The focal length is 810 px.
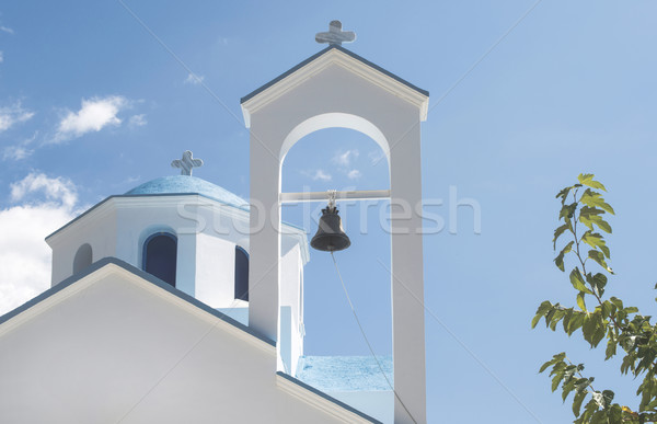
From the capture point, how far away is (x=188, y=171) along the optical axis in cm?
1277

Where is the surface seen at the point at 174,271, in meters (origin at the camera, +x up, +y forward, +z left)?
(-0.79, 10.74, 2.05)

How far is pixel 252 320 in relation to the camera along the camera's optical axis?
7520 millimetres

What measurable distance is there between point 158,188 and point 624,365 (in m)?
8.68

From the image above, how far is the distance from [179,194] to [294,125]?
351 centimetres

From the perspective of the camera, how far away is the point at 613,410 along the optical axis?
352cm

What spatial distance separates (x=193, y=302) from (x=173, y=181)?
191 inches

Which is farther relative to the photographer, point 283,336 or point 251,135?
point 283,336

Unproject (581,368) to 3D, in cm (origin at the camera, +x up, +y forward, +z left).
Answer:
(-73, 379, -119)

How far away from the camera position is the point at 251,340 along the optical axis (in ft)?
23.7

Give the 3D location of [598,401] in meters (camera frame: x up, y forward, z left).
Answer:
(-0.84, 3.57, -1.19)

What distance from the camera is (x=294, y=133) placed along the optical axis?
820cm

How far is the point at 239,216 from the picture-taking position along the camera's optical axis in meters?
11.4

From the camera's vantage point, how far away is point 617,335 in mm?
3766

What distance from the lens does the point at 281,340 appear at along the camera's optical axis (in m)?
10.4

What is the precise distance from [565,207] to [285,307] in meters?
7.14

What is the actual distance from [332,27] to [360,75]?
28.7 inches

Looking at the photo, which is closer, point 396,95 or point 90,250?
point 396,95

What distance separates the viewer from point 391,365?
10.6m

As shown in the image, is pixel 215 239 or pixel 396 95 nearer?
pixel 396 95

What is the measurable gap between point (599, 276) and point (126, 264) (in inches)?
190
